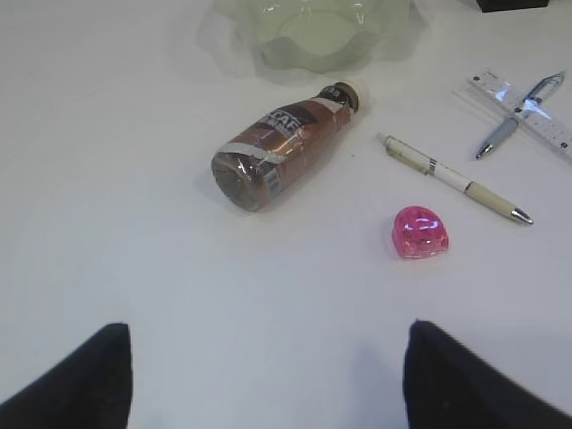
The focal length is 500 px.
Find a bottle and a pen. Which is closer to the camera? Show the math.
Bottle: at (258, 164), depth ≈ 38.7 cm
Pen: at (397, 149), depth ≈ 44.5 cm
Depths: 38.7 < 44.5
Closer: bottle
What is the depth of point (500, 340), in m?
0.34
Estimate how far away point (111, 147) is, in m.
0.49
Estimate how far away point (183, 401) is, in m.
0.34
